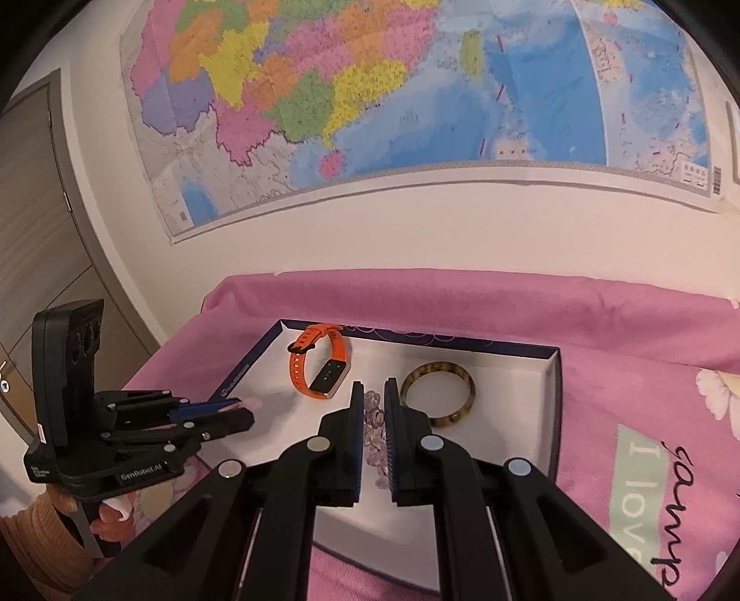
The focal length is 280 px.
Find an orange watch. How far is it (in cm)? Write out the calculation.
Location: (324, 384)
Opposite edges: (315, 324), (321, 399)
Size in the image = √((321 − 315)² + (399 − 324)²) = 75 px
Physical size ≈ 6.7 cm
Distance = focal length × physical size / size in the image = 280 × 6.7 / 75 = 25.0 cm
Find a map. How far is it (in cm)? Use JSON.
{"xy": [258, 103], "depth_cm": 24.9}
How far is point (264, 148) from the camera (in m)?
0.291
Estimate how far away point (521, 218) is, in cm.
22.9
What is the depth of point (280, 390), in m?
0.277
